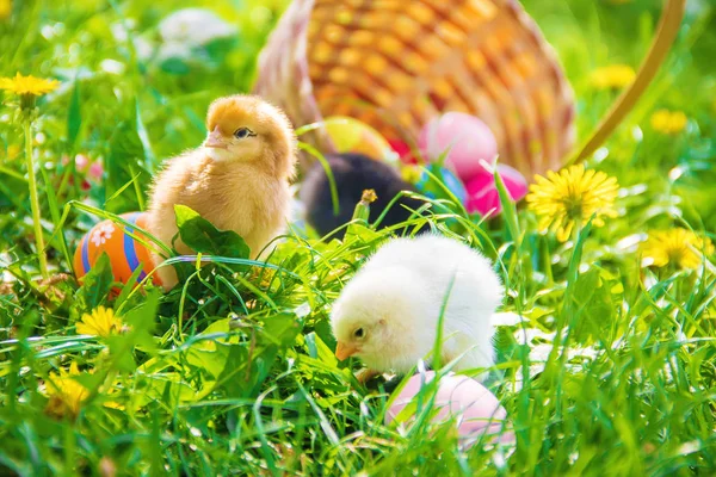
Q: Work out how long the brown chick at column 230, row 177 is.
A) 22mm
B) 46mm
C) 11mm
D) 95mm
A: D
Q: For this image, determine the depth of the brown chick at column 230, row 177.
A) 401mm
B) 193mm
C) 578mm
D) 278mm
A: C
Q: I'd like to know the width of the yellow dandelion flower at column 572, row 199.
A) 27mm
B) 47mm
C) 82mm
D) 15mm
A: B
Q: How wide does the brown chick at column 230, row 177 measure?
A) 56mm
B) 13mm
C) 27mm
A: A
